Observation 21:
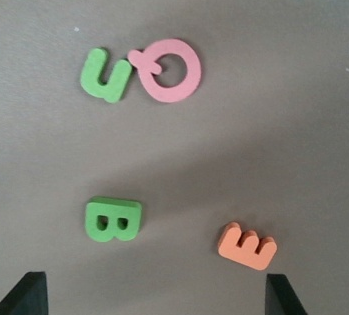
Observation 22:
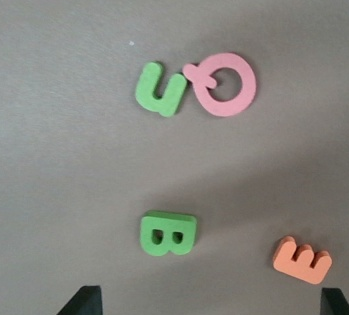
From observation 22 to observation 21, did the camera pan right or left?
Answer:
right
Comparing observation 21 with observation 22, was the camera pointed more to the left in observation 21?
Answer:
no
